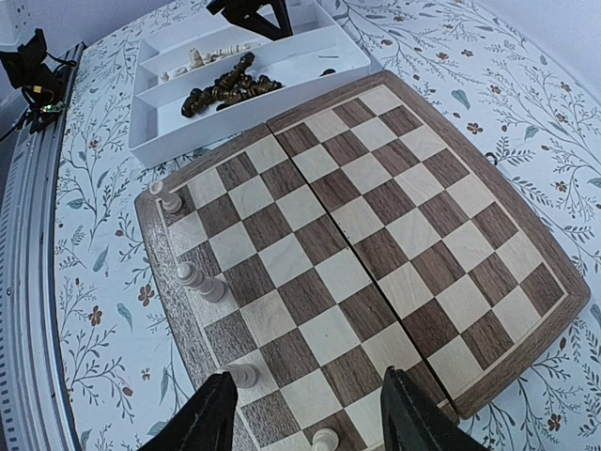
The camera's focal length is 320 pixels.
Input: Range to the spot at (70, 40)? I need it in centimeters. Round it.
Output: around 55 centimeters
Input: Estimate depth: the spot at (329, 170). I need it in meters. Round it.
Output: around 0.25 meters
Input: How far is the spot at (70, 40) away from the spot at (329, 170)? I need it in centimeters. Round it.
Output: around 77 centimeters
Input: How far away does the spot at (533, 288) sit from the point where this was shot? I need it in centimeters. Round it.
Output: around 19 centimeters
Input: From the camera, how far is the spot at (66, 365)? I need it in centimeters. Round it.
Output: around 23 centimeters
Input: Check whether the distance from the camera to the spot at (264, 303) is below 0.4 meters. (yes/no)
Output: yes
